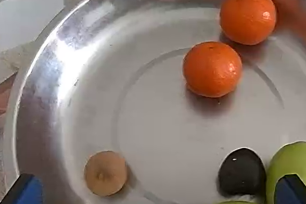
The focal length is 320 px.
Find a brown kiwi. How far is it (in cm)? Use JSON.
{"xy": [105, 173], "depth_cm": 17.3}
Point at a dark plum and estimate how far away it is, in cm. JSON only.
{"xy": [241, 172], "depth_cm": 16.6}
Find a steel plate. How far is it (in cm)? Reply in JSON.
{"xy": [75, 45], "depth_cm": 22.0}
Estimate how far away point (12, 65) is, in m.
0.238
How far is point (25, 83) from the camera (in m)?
0.194
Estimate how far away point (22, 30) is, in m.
0.253
